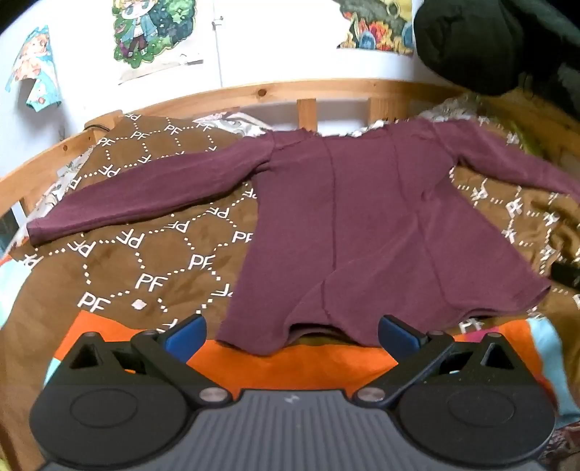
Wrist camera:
Query: camera to the surface at (x=438, y=83) distance pls
Answer in a sentence.
Result: Along the camera's viewing axis, the surface at (x=438, y=83) is 59.2 cm out.
Query: Which one's nearer, the surface at (x=165, y=80) or the surface at (x=208, y=355)? Answer in a sentence.
Result: Measured from the camera, the closer of the surface at (x=165, y=80) and the surface at (x=208, y=355) is the surface at (x=208, y=355).
Query: Distance of the surface at (x=183, y=92) from the lens? Answer in a sentence.
Result: Looking through the camera, the surface at (x=183, y=92) is about 58.0 cm away.
